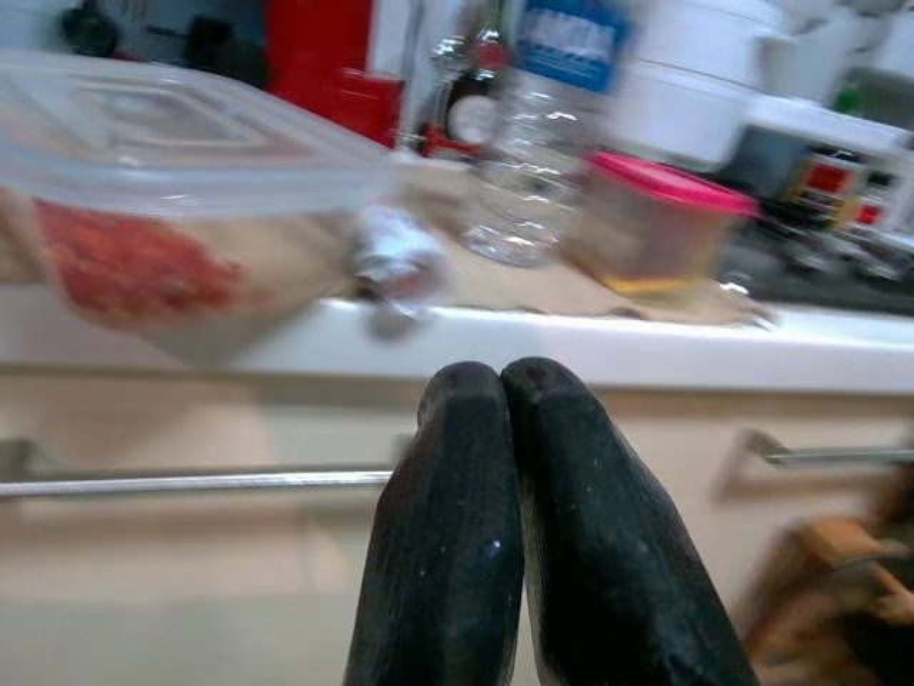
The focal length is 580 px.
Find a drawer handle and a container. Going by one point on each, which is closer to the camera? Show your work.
Drawer handle: pixel (769, 449), depth ≈ 38.4 cm
Container: pixel (654, 225), depth ≈ 30.3 cm
Compare the depths: 30.3 < 38.4
Closer: container
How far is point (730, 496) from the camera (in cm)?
41.2
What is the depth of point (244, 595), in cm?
32.2
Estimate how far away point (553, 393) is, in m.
0.08
